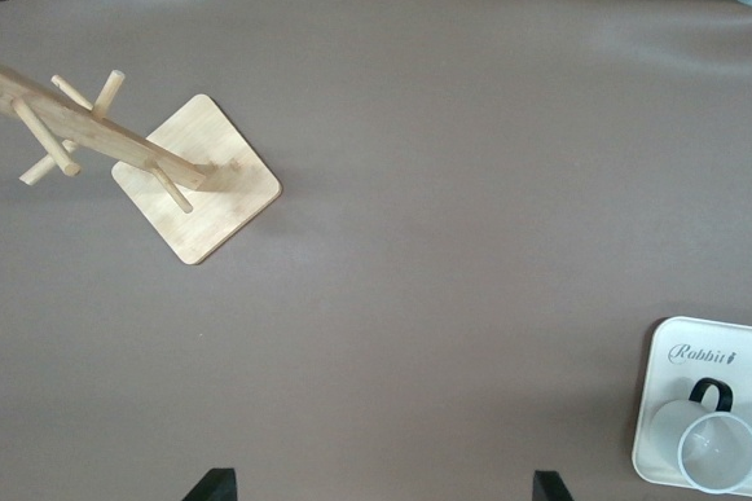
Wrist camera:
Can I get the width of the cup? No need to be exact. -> 0.09 m
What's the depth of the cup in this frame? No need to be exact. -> 0.65 m
